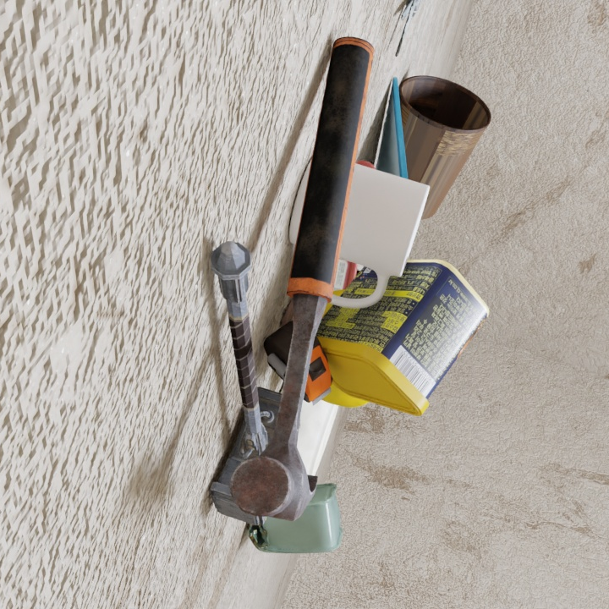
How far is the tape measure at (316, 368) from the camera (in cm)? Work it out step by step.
Edges: (270, 334), (330, 392)
Real size across the view ~ 6.7 cm
Apparent size = sqrt((330 - 270)**2 + (392 - 334)**2) = 83 px
Focal length ~ 780 px
Distance = focal length * real size / apparent size = 780 * 6.7 / 83 = 63.0 cm
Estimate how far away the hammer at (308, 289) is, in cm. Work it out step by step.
Edges: (336, 42), (269, 517)
Real size across the view ~ 30.8 cm
Apparent size = sqrt((336 - 269)**2 + (517 - 42)**2) = 480 px
Distance = focal length * real size / apparent size = 780 * 30.8 / 480 = 50.0 cm
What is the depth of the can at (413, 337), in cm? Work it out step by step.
Edges: (322, 318), (486, 317)
Real size across the view ~ 13.7 cm
Apparent size = sqrt((486 - 322)**2 + (318 - 317)**2) = 164 px
Distance = focal length * real size / apparent size = 780 * 13.7 / 164 = 65.2 cm
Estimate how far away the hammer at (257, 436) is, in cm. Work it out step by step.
Edges: (234, 242), (268, 516)
Real size across the view ~ 18.4 cm
Apparent size = sqrt((268 - 234)**2 + (516 - 242)**2) = 276 px
Distance = focal length * real size / apparent size = 780 * 18.4 / 276 = 52.0 cm
